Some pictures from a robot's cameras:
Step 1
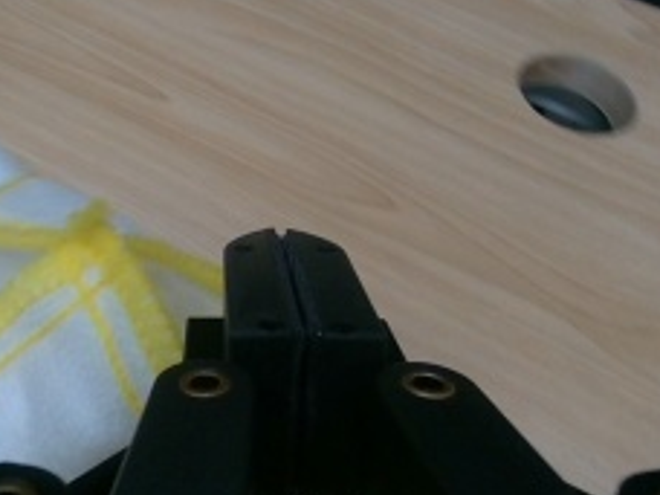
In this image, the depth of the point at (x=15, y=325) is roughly seventeen centimetres.
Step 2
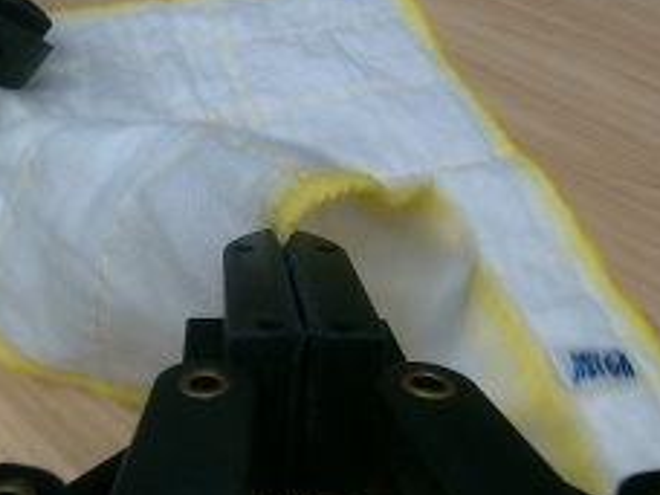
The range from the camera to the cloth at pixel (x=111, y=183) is sixteen centimetres.
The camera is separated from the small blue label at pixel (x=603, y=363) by twenty centimetres.
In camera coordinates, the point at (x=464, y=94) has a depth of twenty-seven centimetres.
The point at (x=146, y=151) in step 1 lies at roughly twenty-three centimetres from the camera.
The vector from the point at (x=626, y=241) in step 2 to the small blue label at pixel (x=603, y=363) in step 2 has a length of five centimetres.
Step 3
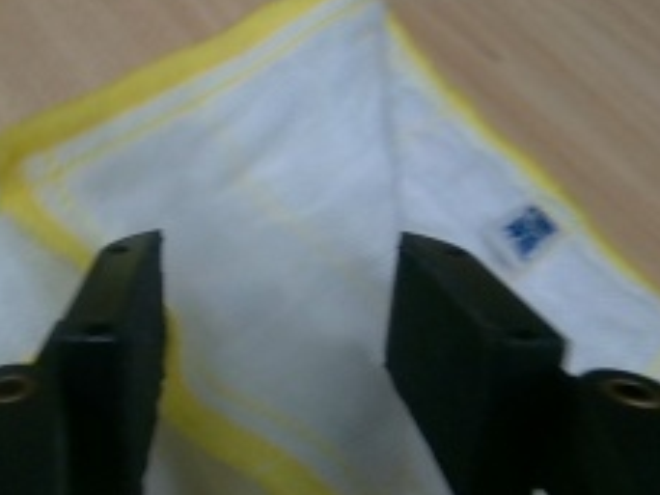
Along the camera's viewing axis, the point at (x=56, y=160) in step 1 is twenty-two centimetres out.
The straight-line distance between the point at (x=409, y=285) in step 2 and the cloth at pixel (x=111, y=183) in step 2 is nine centimetres.
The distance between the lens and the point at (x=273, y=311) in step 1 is nine centimetres.
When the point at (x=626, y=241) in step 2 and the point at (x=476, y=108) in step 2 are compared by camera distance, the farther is the point at (x=476, y=108) in step 2.
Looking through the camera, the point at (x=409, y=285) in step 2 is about eighteen centimetres away.
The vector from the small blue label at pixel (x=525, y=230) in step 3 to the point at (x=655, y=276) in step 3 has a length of four centimetres.
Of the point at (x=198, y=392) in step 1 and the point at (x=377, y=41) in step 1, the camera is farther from the point at (x=377, y=41) in step 1.
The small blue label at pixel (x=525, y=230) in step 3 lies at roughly seventeen centimetres from the camera.
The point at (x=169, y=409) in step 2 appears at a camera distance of seven centimetres.
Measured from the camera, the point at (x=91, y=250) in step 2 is fifteen centimetres away.
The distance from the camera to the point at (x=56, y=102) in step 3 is fourteen centimetres.
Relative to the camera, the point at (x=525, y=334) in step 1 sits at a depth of twenty-two centimetres.
